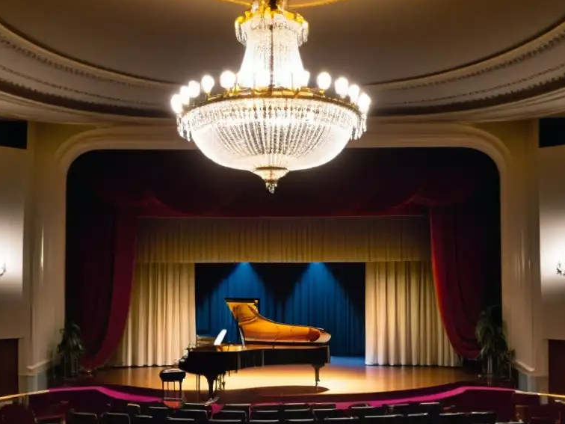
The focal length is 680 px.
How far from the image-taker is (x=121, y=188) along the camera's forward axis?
44.5ft

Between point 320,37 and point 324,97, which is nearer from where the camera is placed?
point 324,97

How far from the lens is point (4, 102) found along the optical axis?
11.3 meters

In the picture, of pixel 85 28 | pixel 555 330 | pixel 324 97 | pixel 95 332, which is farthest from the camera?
pixel 95 332

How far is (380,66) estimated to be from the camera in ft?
33.4

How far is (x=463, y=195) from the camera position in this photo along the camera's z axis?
44.3 feet

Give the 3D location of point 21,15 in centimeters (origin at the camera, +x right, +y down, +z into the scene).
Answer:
(-303, -228, 797)

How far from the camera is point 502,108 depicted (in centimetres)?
1183

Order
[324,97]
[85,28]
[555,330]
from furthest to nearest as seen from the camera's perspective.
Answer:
[555,330], [85,28], [324,97]

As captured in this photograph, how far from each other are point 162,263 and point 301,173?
4691mm

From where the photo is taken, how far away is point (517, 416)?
975 centimetres

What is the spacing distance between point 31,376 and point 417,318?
8.86 meters

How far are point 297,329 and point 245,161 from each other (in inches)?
303

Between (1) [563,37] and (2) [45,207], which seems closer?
(1) [563,37]

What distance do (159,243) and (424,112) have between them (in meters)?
7.03

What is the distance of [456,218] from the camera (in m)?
14.9

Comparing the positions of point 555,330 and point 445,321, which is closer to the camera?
point 555,330

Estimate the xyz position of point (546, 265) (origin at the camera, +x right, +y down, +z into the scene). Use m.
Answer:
(4.65, 0.95, 11.90)

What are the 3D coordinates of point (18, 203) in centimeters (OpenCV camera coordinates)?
(-469, -15, 1219)

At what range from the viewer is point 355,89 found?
642cm

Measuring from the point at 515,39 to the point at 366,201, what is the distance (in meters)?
5.75

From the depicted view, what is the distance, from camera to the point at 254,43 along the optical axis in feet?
20.6

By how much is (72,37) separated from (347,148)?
6501 millimetres
